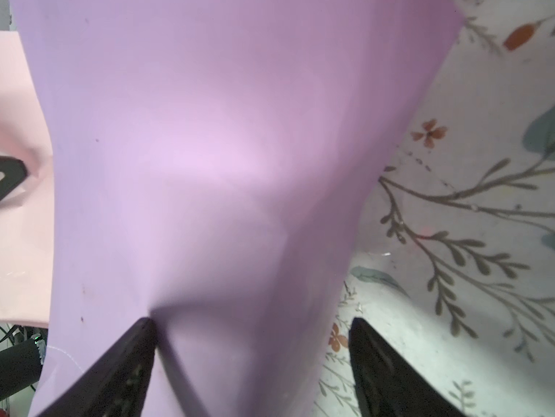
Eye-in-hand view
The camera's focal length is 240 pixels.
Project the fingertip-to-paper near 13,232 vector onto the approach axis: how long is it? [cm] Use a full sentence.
Counting only the direction the gripper points, the paper near 13,232 is ahead of the jaw tips by 13.4 cm.
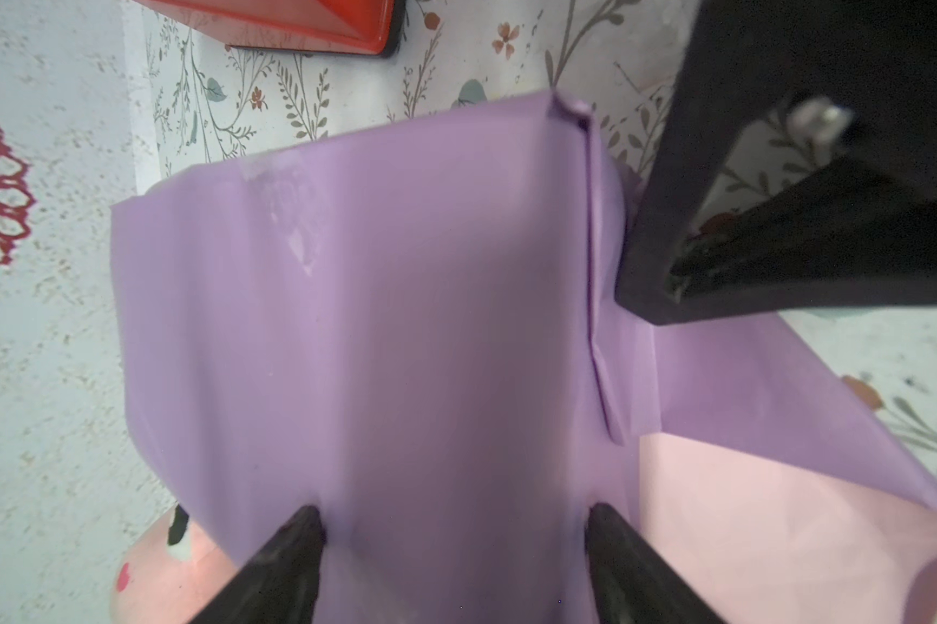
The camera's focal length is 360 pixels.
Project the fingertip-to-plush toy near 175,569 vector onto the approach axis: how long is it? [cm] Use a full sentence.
Counting only the direction the gripper points, the plush toy near 175,569 is ahead of the jaw tips by 7.9 cm.
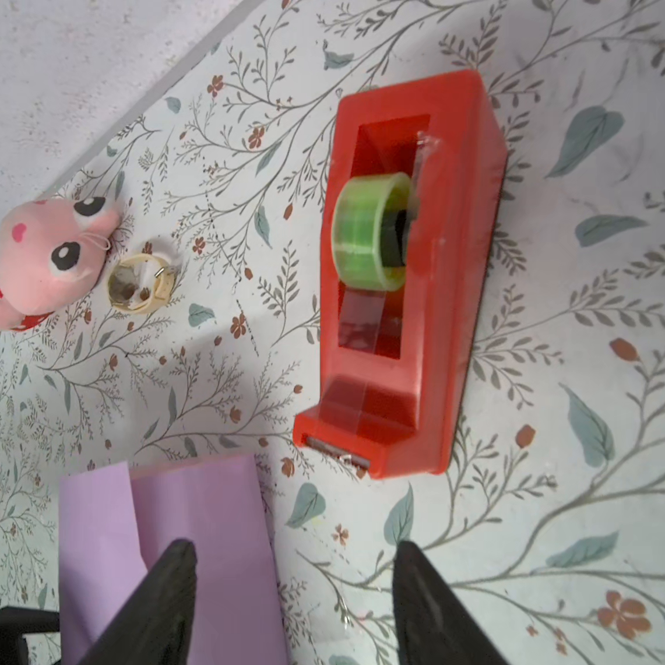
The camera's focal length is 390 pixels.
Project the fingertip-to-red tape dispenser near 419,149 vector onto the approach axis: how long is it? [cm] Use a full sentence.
Counting only the direction the gripper points, the red tape dispenser near 419,149 is ahead of the jaw tips by 9.7 cm.
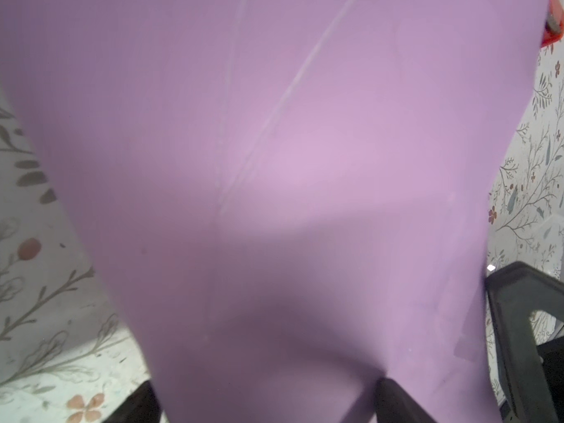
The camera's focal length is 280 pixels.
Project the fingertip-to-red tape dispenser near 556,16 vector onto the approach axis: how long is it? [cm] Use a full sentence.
Counting only the direction the gripper points, the red tape dispenser near 556,16 is ahead of the jaw tips by 4.1 cm.
